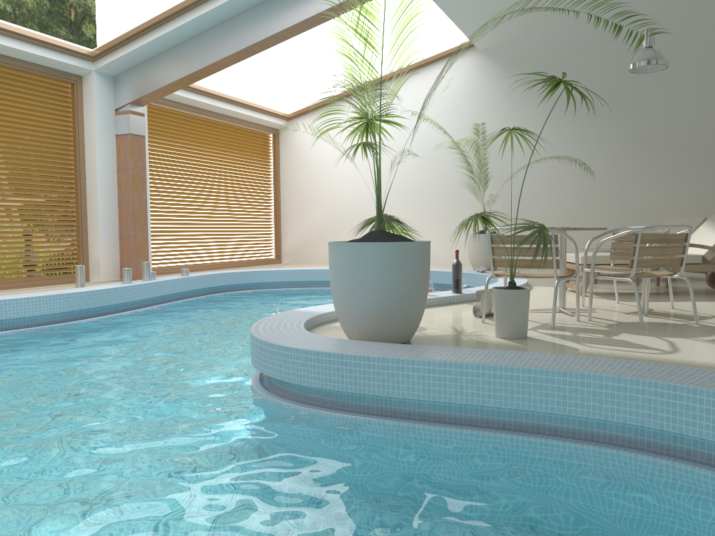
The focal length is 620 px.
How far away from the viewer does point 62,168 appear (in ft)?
29.4

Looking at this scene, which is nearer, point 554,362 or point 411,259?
point 554,362

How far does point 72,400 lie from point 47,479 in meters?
1.25

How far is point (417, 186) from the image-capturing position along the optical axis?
12.6 meters

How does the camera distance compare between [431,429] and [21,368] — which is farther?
[21,368]

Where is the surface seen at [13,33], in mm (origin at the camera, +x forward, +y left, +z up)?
(7662, 4255, 2907)

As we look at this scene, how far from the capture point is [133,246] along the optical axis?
926 centimetres

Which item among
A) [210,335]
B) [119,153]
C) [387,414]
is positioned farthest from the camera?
[119,153]

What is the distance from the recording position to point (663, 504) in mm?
2173

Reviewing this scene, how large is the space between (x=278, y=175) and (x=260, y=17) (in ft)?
19.2

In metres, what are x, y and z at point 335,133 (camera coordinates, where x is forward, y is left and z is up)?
(13.25, 0.47, 2.88)

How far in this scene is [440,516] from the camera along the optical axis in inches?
82.5

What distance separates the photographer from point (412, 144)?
12539 mm

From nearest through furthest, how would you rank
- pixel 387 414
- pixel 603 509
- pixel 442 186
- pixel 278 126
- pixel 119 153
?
pixel 603 509 → pixel 387 414 → pixel 119 153 → pixel 442 186 → pixel 278 126

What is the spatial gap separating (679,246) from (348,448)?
3174 millimetres

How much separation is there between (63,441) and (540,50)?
10858 millimetres

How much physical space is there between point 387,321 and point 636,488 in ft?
5.73

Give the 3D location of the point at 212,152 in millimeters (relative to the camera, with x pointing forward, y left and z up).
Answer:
(12110, 2834, 2260)

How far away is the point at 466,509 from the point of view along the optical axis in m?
2.15

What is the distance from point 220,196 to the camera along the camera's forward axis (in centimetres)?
1236

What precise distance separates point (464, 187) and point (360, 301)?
8.85 m

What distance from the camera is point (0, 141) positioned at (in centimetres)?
812

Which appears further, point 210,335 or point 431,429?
point 210,335
